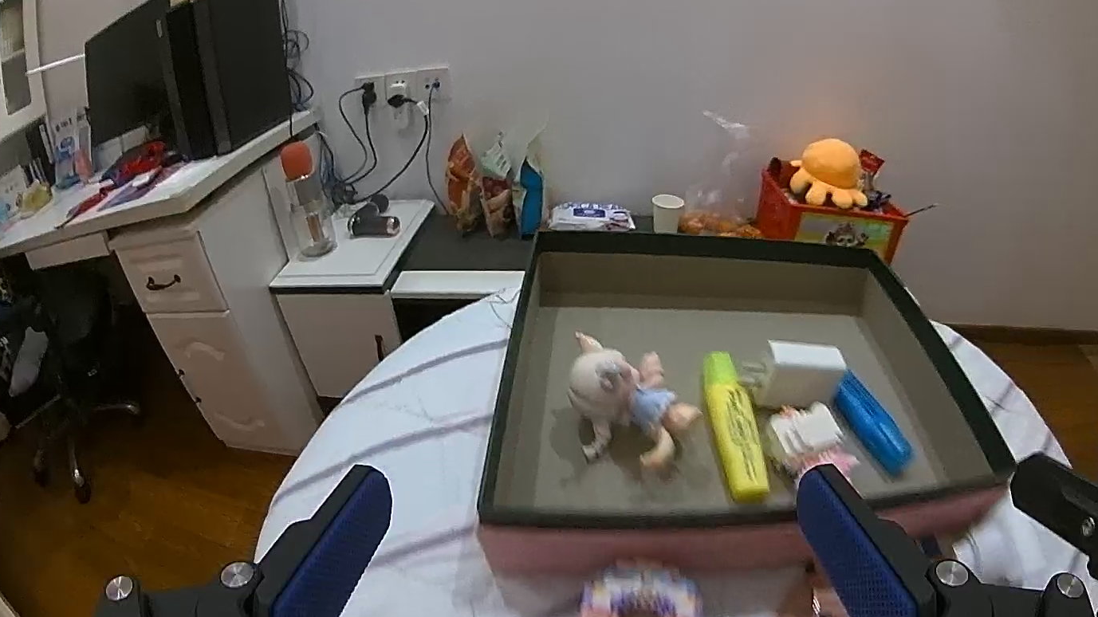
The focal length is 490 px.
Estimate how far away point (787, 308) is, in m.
0.383
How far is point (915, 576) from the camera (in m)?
0.062
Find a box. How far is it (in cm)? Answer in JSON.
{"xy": [781, 218], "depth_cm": 104.0}
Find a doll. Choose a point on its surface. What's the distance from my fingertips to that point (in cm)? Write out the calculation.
Where the fingertips would meet: at (589, 455), depth ≈ 13.1 cm
Doll: at (608, 391), depth ≈ 25.9 cm
Ahead = object depth - fingertip depth = 25.9 - 13.1 = 12.8 cm
Right of the fingertips ≈ 1.0 cm
Down from the fingertips ≈ -0.1 cm
Total distance = √(ahead² + right² + down²) = √(12.8² + 1.0² + (-0.1)²) = 12.8 cm
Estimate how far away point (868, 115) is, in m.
1.031
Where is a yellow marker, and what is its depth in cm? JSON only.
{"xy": [731, 415], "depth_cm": 27.7}
